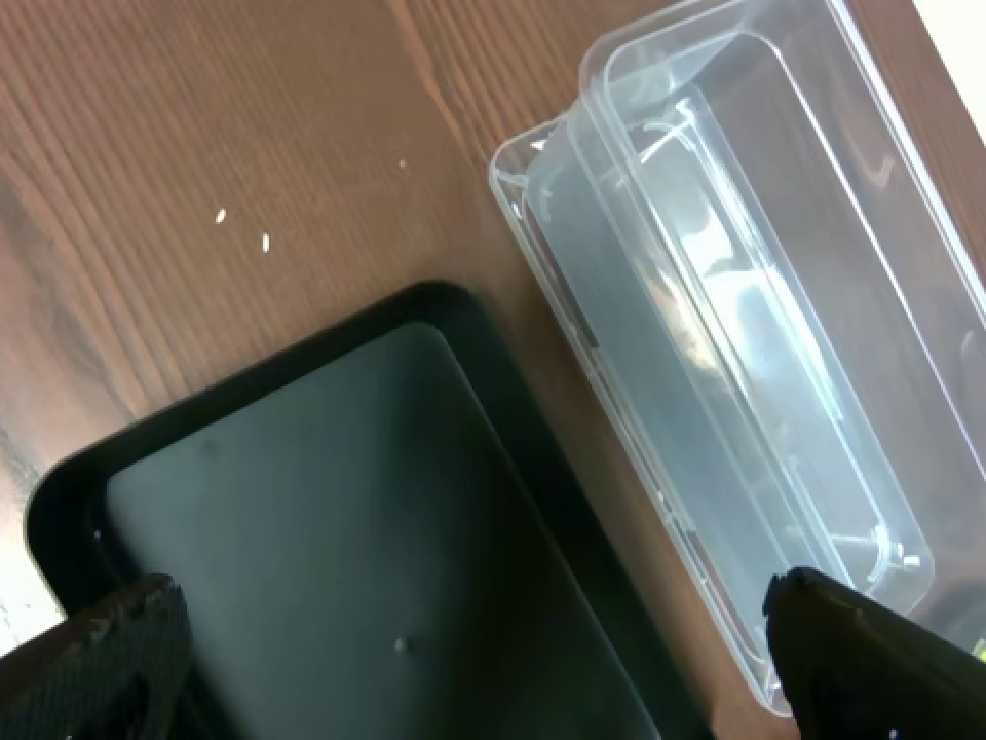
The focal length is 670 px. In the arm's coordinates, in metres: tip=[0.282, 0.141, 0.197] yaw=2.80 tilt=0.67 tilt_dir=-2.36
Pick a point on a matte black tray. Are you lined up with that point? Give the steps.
Matte black tray: pixel (348, 494)
Where the gripper would land if it went straight down: (313, 509)
Offset right in the image ≈ 0.014 m
Offset up in the image ≈ 0.007 m
Image right, in the arm's axes = (cos(yaw), sin(yaw)) = (cos(2.80), sin(2.80)) = (-0.942, 0.335)
Image up, in the arm's axes = (-sin(yaw), cos(yaw)) = (-0.335, -0.942)
Move = offset right × image right + offset up × image up = 0.014 × (-0.942, 0.335) + 0.007 × (-0.335, -0.942) = (-0.016, -0.002) m
New position = tip + move = (0.282, 0.141) + (-0.016, -0.002) = (0.266, 0.139) m
Distance to move = √((-0.016)² + (-0.002)²) = 0.016 m
Lined up (within 0.02 m)? 0.016 < 0.02, so yes
